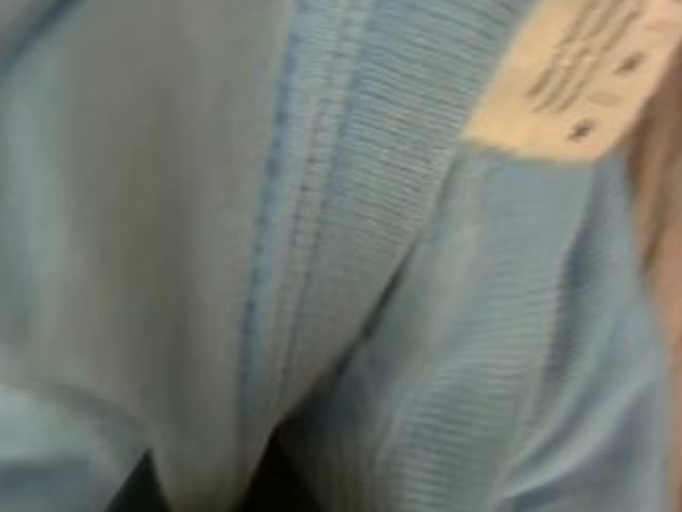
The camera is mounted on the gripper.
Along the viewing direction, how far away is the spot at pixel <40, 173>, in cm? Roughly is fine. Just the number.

9

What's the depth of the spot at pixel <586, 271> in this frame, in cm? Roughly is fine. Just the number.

10

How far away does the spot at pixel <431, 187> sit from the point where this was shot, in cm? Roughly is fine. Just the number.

9

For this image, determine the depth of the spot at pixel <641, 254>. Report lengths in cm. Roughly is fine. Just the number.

10

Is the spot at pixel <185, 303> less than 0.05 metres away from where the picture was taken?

No

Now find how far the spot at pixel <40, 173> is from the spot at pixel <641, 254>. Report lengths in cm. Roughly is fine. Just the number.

8

